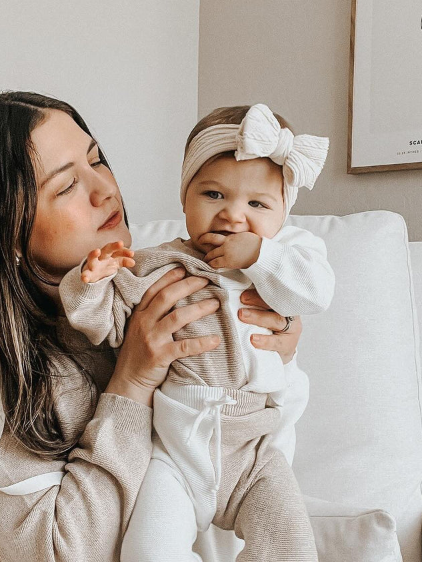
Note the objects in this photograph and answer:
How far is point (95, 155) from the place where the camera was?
1095 millimetres

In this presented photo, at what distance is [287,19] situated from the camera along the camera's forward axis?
1.85 m

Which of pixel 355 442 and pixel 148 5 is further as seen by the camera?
pixel 148 5

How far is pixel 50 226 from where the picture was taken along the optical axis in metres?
0.99

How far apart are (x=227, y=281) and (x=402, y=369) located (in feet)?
1.42

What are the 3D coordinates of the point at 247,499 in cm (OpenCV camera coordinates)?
(5, 28, 92)

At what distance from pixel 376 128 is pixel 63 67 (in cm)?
80

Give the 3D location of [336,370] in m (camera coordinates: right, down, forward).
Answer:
(0.22, 0.15, 1.24)

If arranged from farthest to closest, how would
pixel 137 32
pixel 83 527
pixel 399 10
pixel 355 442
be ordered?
pixel 137 32 → pixel 399 10 → pixel 355 442 → pixel 83 527

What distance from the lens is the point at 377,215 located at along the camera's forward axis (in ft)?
4.52

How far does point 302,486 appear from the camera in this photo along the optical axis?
1.19m

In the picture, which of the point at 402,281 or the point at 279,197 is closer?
the point at 279,197

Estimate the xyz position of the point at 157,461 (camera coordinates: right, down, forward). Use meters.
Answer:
(-0.07, 0.23, 0.92)

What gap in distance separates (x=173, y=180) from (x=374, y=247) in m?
0.91

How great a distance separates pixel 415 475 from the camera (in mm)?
1194

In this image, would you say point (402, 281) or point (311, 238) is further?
point (402, 281)

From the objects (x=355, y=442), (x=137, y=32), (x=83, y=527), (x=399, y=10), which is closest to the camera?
(x=83, y=527)

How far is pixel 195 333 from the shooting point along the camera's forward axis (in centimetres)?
96

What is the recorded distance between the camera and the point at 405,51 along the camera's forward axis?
1580 mm

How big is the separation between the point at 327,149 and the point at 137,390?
432mm

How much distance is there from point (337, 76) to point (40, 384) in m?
1.15

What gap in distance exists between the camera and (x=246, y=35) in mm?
1959

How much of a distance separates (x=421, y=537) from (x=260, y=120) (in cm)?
72
